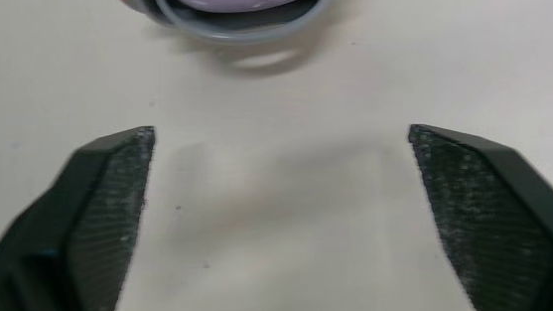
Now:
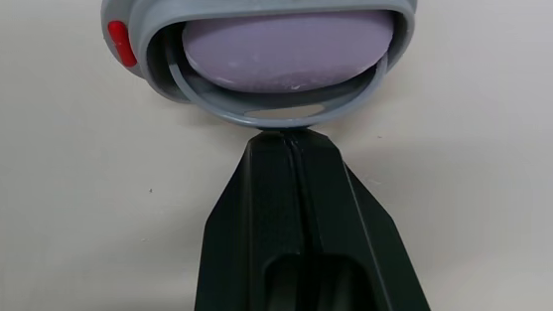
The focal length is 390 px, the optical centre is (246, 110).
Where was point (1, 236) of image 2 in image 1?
[25, 158]
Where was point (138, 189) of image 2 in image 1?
[140, 108]
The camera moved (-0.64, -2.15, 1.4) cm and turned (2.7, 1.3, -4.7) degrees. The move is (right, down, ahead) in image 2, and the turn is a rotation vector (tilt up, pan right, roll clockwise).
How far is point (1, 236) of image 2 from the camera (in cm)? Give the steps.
In image 1: (25, 158)
Lens distortion: small
With the camera's turn undone = (25, 158) rotated by (-2.7, -1.3, 4.7) degrees = (8, 158)
Disparity in y = 158 - 236 = -78 px
Pixels from centre = 158 - 110 = 48 px
Depth = (focal length * move down - pixels from centre * move ahead) / disparity = (390 * (-2.15) - 48 * 1.4) / (-78) = (-838.5 - 67.2) / (-78) = -905.7 / (-78) = 11.6 cm
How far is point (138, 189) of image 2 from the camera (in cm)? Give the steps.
In image 1: (140, 108)
Lens distortion: small
With the camera's turn undone = (140, 108) rotated by (-2.7, -1.3, 4.7) degrees = (130, 117)
Disparity in y = 117 - 189 = -72 px
Pixels from centre = 117 - 110 = 7 px
Depth = (focal length * move down - pixels from centre * move ahead) / disparity = (390 * (-2.15) - 7 * 1.4) / (-72) = (-838.5 - 9.8) / (-72) = -848.3 / (-72) = 11.8 cm
